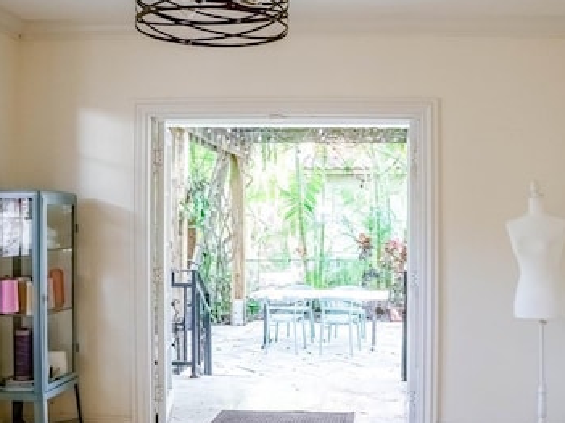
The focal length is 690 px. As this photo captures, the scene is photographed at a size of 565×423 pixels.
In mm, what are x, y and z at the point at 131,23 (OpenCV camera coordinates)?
(-894, -1111, 4168)

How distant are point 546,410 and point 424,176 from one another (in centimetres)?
153

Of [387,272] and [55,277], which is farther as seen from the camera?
[387,272]

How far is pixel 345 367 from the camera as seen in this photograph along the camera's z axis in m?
6.44

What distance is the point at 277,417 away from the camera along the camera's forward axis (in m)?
4.68

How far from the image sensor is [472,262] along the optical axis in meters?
4.03

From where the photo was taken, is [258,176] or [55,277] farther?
[258,176]

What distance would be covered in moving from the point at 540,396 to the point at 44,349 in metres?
2.74

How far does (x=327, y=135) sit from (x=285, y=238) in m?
1.55

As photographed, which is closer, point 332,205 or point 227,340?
point 227,340

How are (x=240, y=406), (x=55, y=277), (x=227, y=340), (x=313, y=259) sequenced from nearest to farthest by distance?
(x=55, y=277) → (x=240, y=406) → (x=227, y=340) → (x=313, y=259)

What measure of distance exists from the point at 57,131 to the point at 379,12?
2.05 metres

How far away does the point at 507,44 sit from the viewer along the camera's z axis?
4078 millimetres

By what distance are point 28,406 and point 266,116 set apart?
2.32 m

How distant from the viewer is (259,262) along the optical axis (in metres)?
9.53

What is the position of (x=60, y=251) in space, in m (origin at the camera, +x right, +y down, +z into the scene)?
(-1.29, 0.24, 4.02)

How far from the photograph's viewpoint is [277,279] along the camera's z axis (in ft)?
31.2

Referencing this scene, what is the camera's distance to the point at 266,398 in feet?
17.2

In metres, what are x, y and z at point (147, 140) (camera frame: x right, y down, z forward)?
(-0.82, -0.43, 4.22)

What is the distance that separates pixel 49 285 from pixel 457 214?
2.38 m

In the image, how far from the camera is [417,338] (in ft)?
13.3

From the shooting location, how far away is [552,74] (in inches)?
159

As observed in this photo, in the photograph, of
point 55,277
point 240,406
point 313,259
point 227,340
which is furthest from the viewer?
point 313,259
